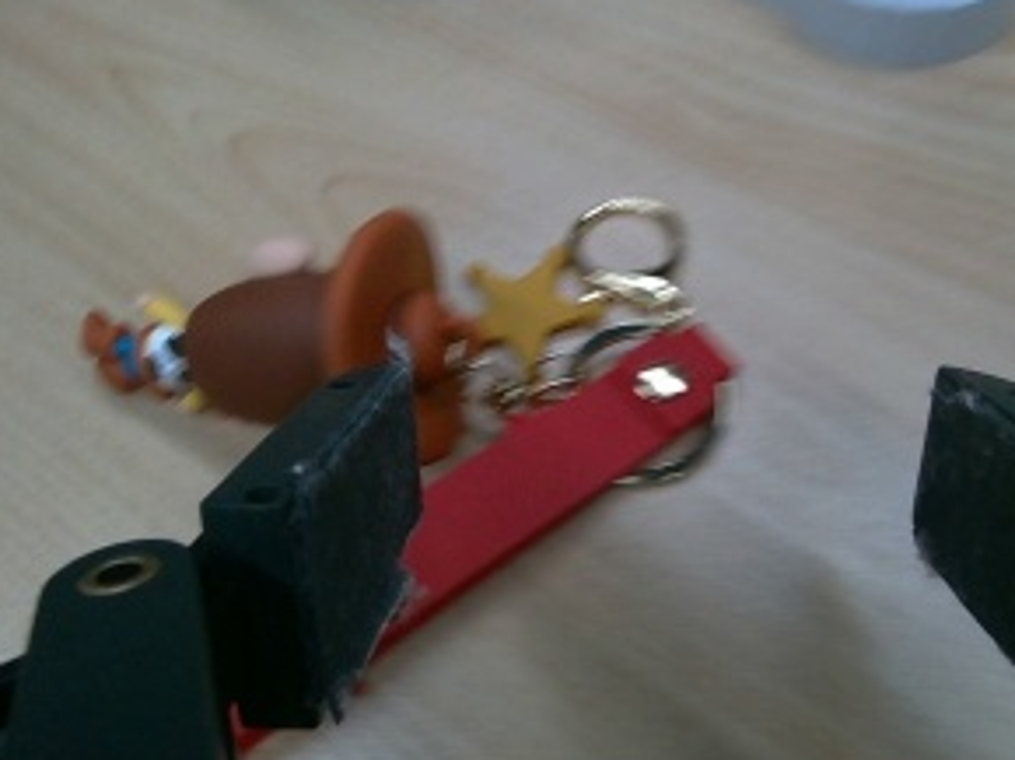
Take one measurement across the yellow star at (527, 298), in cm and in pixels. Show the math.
True span ≈ 2.2 cm
Endpoints: (485, 337), (566, 265)
Span in the image = √((566 − 485)² + (337 − 265)²) = 108 px
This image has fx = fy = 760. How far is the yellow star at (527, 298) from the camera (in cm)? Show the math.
Depth = focal length × true span ÷ span in the image = 760 × 2.2 ÷ 108 = 15.5 cm
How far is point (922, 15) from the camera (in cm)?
16.6
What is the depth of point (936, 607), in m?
0.12
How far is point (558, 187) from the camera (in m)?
0.16
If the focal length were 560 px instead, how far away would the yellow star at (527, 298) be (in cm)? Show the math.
Depth = focal length × true span ÷ span in the image = 560 × 2.2 ÷ 108 = 11.4 cm
